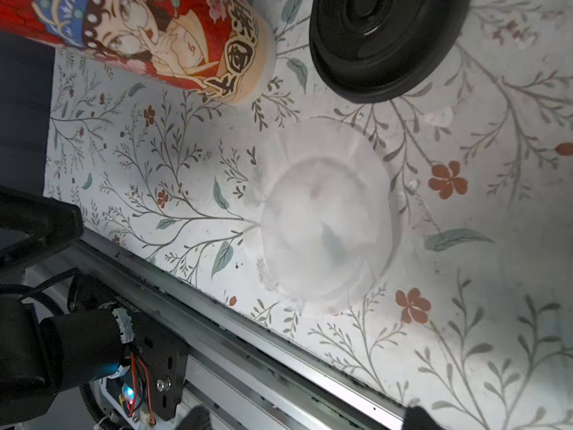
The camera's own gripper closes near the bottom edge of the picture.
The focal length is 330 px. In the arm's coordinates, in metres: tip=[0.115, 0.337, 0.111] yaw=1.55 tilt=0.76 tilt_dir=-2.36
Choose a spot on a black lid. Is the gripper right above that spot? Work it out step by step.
Black lid: at (391, 6)
Spot straight below the gripper: (415, 348)
Error right in the image: about -0.003 m
Error up in the image: about 0.164 m
Image right, in the arm's axes = (cos(yaw), sin(yaw)) = (cos(1.55), sin(1.55)) = (0.021, 1.000)
Image up, in the arm's axes = (-sin(yaw), cos(yaw)) = (-1.000, 0.021)
Move = error right * image right + error up * image up = -0.003 * (0.021, 1.000) + 0.164 * (-1.000, 0.021) = (-0.164, 0.000) m
Target = tip + move = (0.115, 0.337) + (-0.164, 0.000) = (-0.049, 0.337) m
Length of the move = sqrt((-0.164)^2 + 0.000^2) = 0.164 m
Lined up (within 0.02 m)? 0.164 >= 0.02, so no
